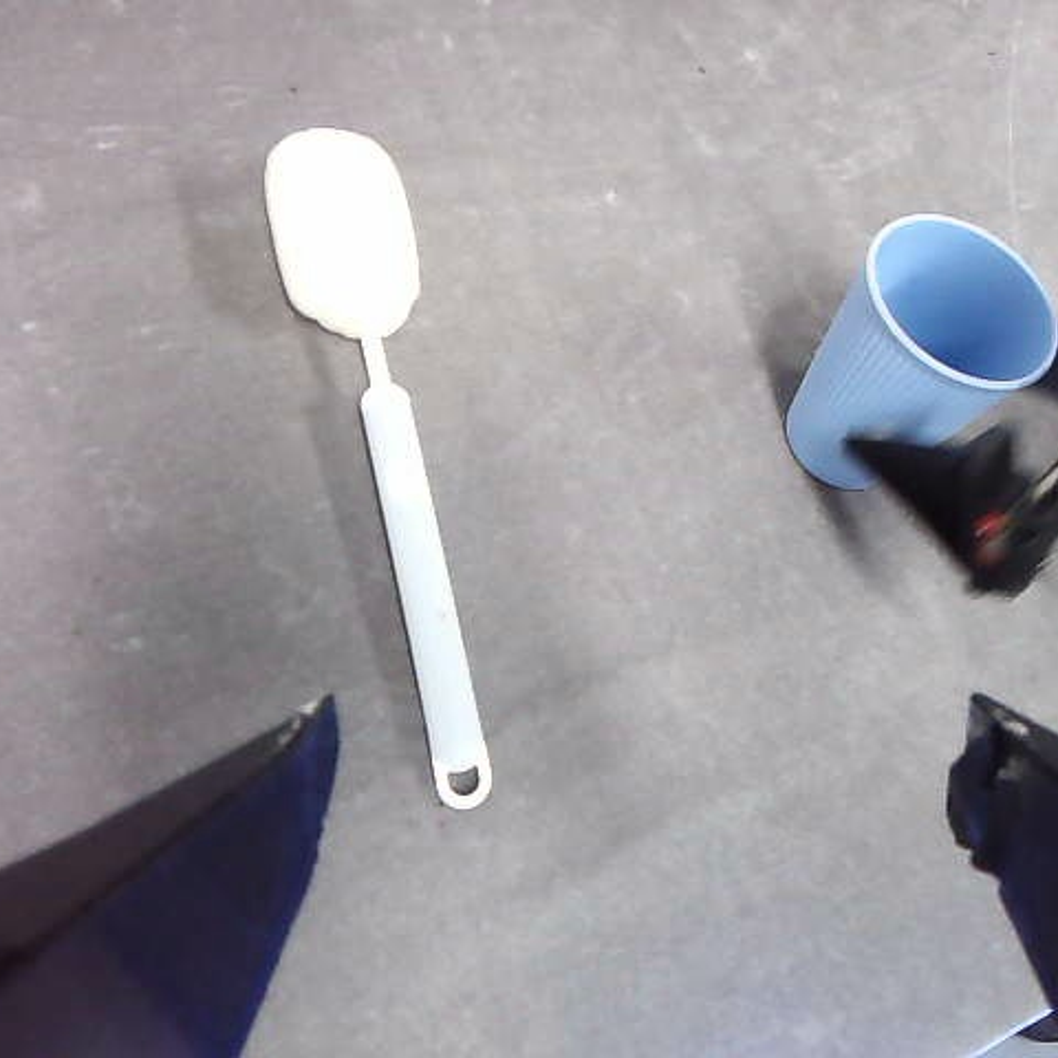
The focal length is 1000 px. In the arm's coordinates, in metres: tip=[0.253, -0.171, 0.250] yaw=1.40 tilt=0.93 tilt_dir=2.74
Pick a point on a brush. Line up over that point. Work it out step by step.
Brush: pixel (411, 576)
Going straight down, the gripper lands at: (442, 969)
Error right in the picture ≈ -0.027 m
Error up in the picture ≈ 0.129 m
Picture right, in the arm's axes = (cos(yaw), sin(yaw)) = (cos(1.40), sin(1.40)) = (0.170, 0.985)
Picture up, in the arm's axes = (-sin(yaw), cos(yaw)) = (-0.985, 0.170)
Move = error right × picture right + error up × picture up = -0.027 × (0.170, 0.985) + 0.129 × (-0.985, 0.170) = (-0.132, -0.005) m
Goal = tip + move = (0.253, -0.171) + (-0.132, -0.005) = (0.121, -0.176) m
Distance to move = √((-0.132)² + (-0.005)²) = 0.132 m
Already lined up (within 0.02 m)? 0.132 ≥ 0.02, so no
